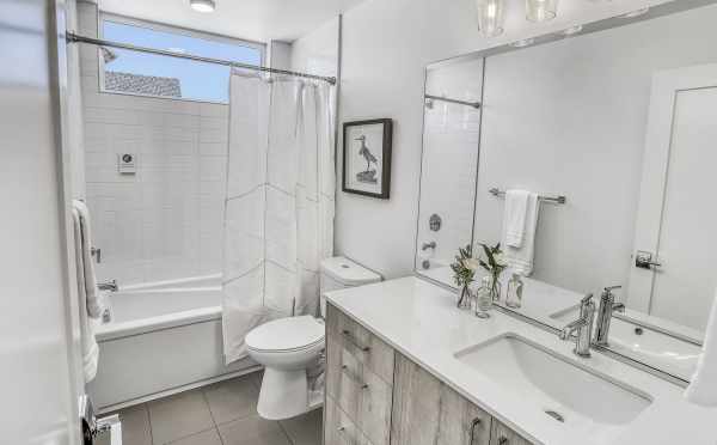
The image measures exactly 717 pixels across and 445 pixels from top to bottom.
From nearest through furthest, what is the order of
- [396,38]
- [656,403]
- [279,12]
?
[656,403]
[396,38]
[279,12]

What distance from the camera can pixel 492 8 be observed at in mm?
1589

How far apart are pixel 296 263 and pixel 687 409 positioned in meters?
2.11

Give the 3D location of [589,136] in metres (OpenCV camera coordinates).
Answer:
(0.79, -0.29, 1.38)

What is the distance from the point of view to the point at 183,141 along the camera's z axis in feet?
10.5

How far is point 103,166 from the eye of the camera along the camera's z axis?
2.95 metres

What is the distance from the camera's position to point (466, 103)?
6.06 feet

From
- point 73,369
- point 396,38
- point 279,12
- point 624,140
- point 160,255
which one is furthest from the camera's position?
point 160,255

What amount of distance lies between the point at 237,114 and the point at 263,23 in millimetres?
924

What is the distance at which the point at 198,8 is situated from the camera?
8.73 ft

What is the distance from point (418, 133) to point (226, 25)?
1879 mm

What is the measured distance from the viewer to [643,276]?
4.16 ft

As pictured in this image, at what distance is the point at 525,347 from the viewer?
1.44 m

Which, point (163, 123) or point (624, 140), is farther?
point (163, 123)

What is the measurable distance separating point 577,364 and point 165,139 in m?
3.09

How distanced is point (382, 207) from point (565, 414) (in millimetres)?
1466

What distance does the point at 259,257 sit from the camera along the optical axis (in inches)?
103

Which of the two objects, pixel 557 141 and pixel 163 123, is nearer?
pixel 557 141

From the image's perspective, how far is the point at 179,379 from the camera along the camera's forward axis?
2502 millimetres

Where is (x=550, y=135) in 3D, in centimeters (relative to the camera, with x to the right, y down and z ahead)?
(71, -32, 150)

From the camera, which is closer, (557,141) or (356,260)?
(557,141)

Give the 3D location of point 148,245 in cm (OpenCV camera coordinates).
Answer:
(-166, 18, 318)

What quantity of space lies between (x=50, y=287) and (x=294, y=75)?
7.65ft
